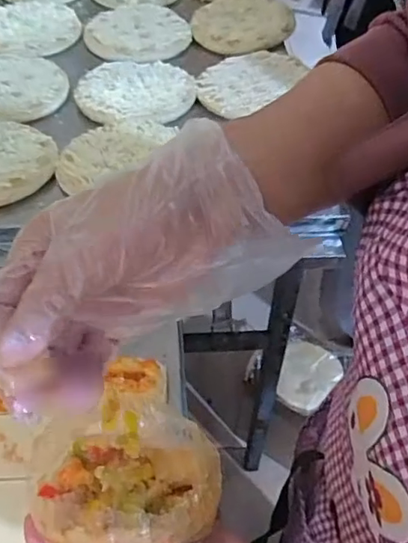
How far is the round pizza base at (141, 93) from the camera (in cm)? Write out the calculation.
Opposite edges: (73, 93), (196, 93)
Physical size ≈ 20.7 cm
Size in the image = 196 − 73 = 123 px
Focal length ≈ 550 px
Distance from the camera = focal length × physical size ÷ size in the image = 550 × 20.7 ÷ 123 = 92.6 cm
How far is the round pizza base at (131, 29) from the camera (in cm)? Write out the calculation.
Opposite edges: (83, 32), (191, 32)
Physical size ≈ 21.5 cm
Size in the image = 191 − 83 = 108 px
Distance from the camera = focal length × physical size ÷ size in the image = 550 × 21.5 ÷ 108 = 109.5 cm
